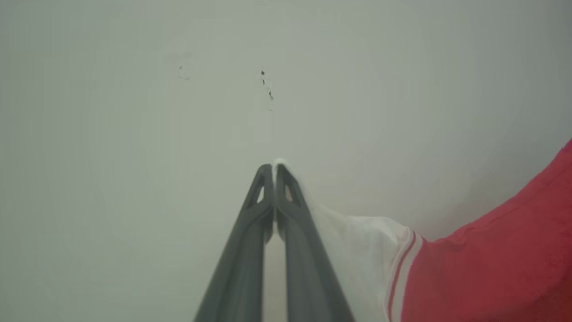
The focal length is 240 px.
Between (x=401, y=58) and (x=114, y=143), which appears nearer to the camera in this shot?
(x=114, y=143)

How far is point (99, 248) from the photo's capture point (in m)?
0.335

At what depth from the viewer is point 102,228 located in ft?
1.125

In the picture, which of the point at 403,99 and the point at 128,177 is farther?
the point at 403,99

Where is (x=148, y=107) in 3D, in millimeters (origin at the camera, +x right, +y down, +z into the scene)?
(-222, -87, 374)

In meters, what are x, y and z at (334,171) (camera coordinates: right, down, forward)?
(0.090, 0.019, 0.432)

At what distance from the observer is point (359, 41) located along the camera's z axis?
1.349 ft

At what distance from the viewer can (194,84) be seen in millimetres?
384

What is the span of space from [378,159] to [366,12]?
26.6cm

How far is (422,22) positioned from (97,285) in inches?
26.28

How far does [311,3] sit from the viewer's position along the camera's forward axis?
1.327 ft

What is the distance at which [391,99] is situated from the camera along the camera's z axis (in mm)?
412

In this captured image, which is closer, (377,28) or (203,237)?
(203,237)

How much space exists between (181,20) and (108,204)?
1.046ft

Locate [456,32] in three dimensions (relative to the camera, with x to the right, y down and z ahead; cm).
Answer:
(31.0, -23.3, 40.7)

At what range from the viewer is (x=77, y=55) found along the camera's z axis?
1.156ft

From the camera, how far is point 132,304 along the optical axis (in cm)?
32.4

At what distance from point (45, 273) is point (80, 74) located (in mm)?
297

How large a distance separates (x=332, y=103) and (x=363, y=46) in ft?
0.392

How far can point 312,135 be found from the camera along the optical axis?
0.405 m

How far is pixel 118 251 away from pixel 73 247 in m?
0.063
